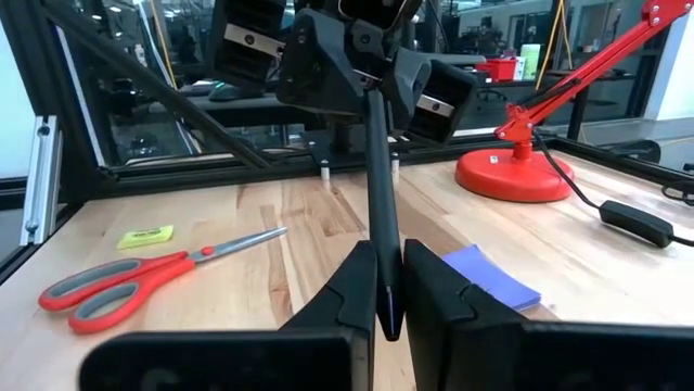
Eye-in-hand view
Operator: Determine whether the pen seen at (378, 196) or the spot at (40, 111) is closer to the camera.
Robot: pen seen at (378, 196)
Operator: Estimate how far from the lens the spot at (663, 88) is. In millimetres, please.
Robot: 4442
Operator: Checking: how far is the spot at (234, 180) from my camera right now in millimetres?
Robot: 485
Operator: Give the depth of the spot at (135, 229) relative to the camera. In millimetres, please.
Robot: 369
